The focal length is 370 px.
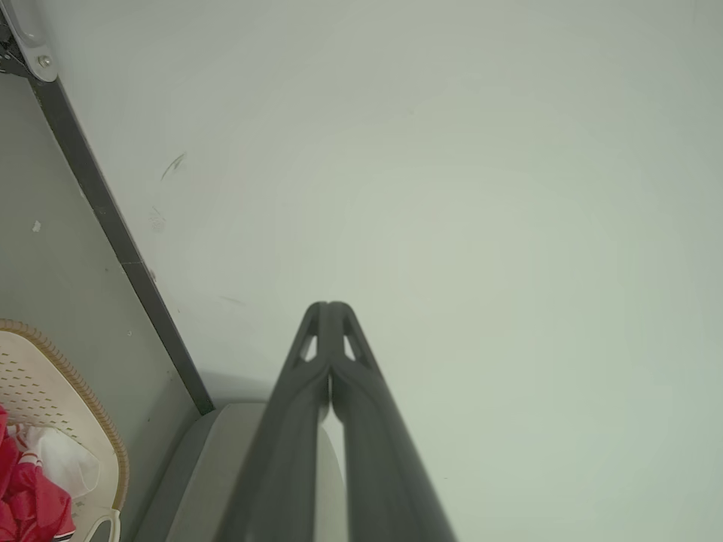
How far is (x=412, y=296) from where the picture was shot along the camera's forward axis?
646 millimetres

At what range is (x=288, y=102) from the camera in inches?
19.01

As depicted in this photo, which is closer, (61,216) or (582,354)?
(61,216)

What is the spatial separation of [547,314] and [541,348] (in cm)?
7.8

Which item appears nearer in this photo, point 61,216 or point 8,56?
point 8,56

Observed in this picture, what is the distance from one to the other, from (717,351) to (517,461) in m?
0.449

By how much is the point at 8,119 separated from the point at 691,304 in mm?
1061

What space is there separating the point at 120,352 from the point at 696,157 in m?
0.928

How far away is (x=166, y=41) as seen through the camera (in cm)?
43.9

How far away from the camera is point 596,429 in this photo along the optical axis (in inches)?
31.15

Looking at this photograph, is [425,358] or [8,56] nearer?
[8,56]

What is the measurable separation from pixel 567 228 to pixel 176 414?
0.809m

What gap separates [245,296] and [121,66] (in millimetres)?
397

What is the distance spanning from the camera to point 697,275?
1.965 ft

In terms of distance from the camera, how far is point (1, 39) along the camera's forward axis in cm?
37.8

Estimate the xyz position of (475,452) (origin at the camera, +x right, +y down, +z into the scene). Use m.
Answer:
(0.257, 0.412, 0.856)

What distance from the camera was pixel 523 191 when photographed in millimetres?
540

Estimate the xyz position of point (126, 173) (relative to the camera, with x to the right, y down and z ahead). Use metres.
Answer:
(-0.364, -0.151, 0.535)

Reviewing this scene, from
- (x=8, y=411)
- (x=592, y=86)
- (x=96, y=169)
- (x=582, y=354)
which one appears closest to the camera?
(x=8, y=411)

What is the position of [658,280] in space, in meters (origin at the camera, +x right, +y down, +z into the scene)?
(0.475, 0.015, 0.607)

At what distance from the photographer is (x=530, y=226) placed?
0.568m

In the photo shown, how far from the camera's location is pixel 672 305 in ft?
2.067

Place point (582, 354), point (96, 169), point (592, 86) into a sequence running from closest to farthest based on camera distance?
point (592, 86) → point (96, 169) → point (582, 354)
